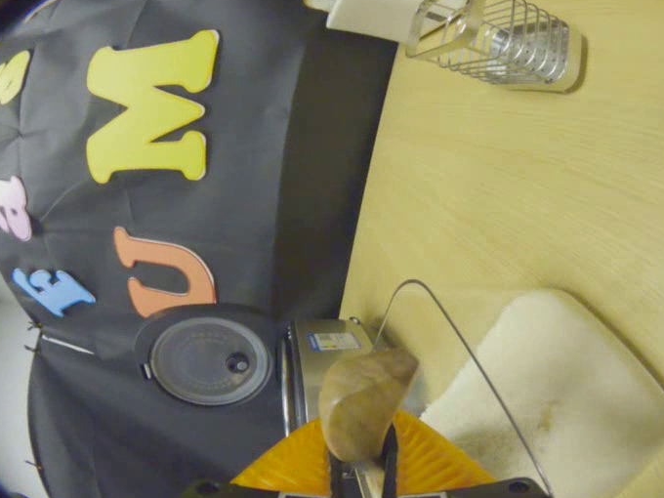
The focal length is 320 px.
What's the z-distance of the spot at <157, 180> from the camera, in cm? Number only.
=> 59.4
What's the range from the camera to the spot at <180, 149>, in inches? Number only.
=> 22.2
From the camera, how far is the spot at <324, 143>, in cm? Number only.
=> 61.8
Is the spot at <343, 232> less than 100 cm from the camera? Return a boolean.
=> true
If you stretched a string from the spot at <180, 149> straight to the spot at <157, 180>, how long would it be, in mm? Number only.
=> 91
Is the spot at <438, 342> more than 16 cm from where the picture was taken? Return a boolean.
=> true
